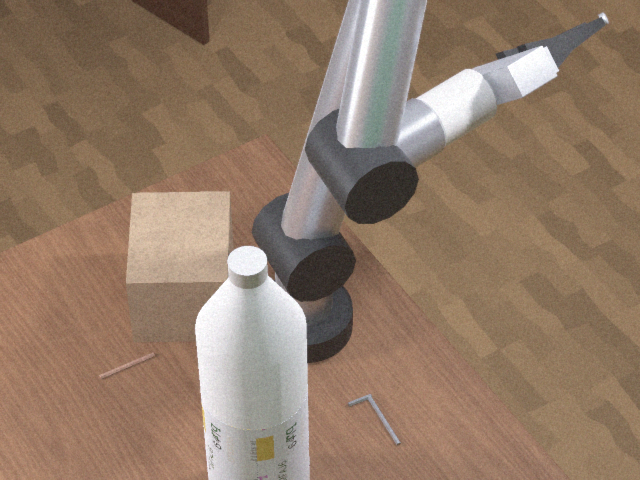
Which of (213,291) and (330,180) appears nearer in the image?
(330,180)

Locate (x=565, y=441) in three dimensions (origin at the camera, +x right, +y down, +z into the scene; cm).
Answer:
(34.8, 28.5, 271.4)

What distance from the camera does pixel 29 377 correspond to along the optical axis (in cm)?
177.9

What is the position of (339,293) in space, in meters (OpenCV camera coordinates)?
(0.018, 0.050, 1.799)

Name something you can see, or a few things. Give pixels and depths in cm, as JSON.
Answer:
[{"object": "box", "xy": [175, 260], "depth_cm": 175.9}, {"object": "bottle", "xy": [253, 376], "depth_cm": 149.3}]

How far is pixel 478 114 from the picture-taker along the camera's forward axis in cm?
162.4

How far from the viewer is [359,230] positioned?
298.9 cm

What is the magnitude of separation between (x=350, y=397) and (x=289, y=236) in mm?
170

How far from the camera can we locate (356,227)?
299.4cm

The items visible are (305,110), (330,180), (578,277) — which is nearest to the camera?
(330,180)

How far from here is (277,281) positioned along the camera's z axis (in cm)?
175.0

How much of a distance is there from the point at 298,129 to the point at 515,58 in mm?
1535

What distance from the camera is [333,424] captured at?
5.708 feet

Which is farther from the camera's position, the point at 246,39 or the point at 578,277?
the point at 246,39

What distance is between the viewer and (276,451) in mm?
1573

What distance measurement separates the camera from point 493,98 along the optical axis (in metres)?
1.628

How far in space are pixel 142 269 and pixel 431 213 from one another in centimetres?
130.6

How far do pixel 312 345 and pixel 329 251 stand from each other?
0.115 meters
